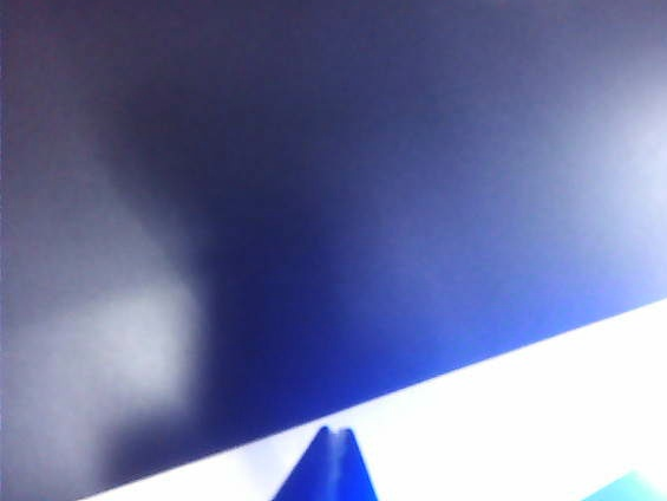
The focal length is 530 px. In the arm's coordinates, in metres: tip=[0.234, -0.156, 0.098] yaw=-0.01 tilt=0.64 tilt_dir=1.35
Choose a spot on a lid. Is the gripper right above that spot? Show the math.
Lid: at (354, 169)
Spot straight below the gripper: (335, 433)
Error right in the image ~ 0.001 m
Error up in the image ~ 0.046 m
Image right, in the arm's axes = (cos(yaw), sin(yaw)) = (cos(-0.01), sin(-0.01)) = (1.000, -0.010)
Image up, in the arm's axes = (-sin(yaw), cos(yaw)) = (0.010, 1.000)
Move = error right * image right + error up * image up = 0.001 * (1.000, -0.010) + 0.046 * (0.010, 1.000) = (0.001, 0.046) m
Goal = tip + move = (0.234, -0.156) + (0.001, 0.046) = (0.235, -0.110) m
Length of the move = sqrt(0.001**2 + 0.046**2) = 0.046 m
Lined up (within 0.02 m)? 0.046 >= 0.02, so no
